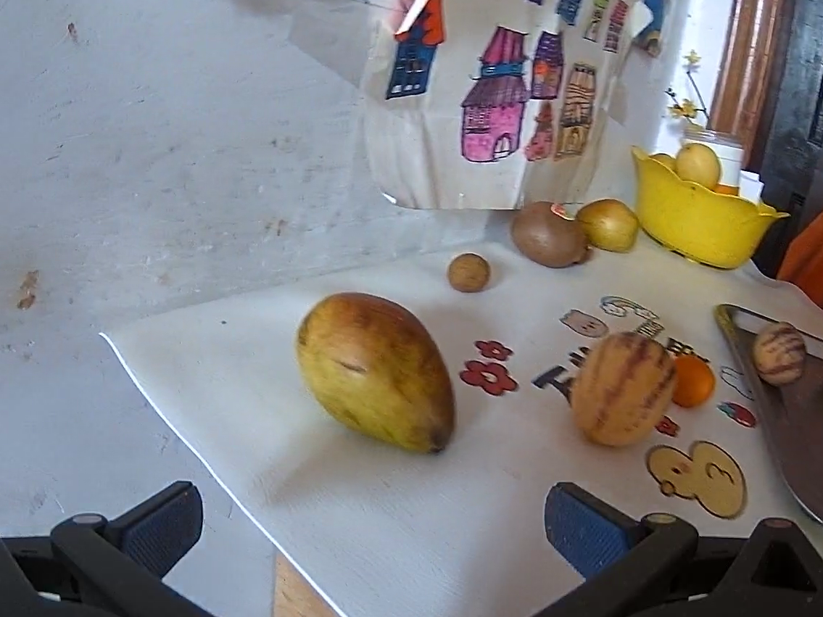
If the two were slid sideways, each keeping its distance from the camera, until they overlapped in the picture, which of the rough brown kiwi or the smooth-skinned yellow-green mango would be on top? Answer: The smooth-skinned yellow-green mango
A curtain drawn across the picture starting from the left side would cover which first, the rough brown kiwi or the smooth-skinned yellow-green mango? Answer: The smooth-skinned yellow-green mango
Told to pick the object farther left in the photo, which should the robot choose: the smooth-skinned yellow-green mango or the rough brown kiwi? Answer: The smooth-skinned yellow-green mango
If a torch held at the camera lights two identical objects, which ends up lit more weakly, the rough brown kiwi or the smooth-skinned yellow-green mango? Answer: The rough brown kiwi
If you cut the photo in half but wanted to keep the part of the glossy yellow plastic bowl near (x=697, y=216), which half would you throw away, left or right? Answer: Left
